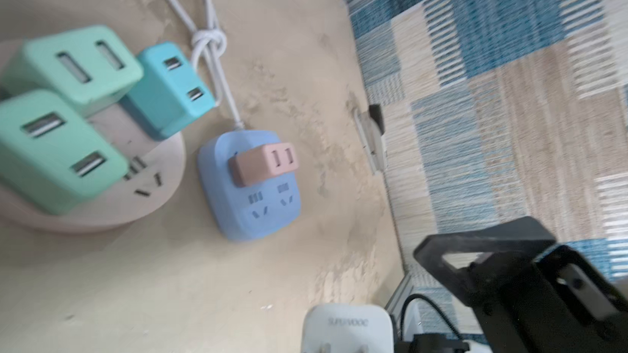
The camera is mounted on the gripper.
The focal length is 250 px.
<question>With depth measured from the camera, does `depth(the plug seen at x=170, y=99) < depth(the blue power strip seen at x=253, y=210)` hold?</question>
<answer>Yes</answer>
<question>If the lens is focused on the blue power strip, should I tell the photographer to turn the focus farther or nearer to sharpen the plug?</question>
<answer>Nearer</answer>
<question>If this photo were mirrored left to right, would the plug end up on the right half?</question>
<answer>Yes</answer>
